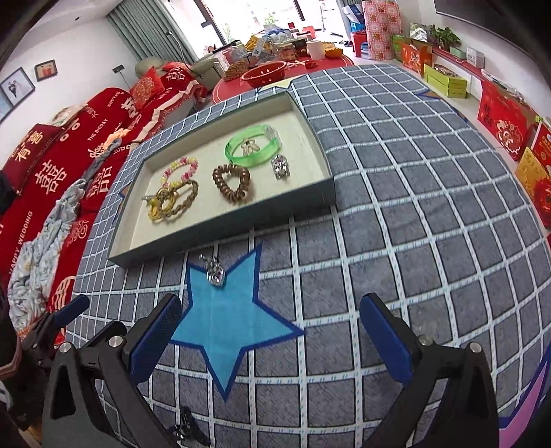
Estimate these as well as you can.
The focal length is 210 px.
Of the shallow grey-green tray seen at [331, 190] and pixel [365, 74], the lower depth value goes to the shallow grey-green tray seen at [331, 190].
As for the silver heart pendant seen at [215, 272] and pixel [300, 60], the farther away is pixel [300, 60].
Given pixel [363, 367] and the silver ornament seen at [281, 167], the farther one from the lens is the silver ornament seen at [281, 167].
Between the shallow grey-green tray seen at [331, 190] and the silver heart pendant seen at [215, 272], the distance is thirteen centimetres.
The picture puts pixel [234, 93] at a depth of seventy-six centimetres.
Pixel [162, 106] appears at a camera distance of one hundred twenty-nine centimetres.
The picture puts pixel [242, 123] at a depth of thirty-one centimetres.
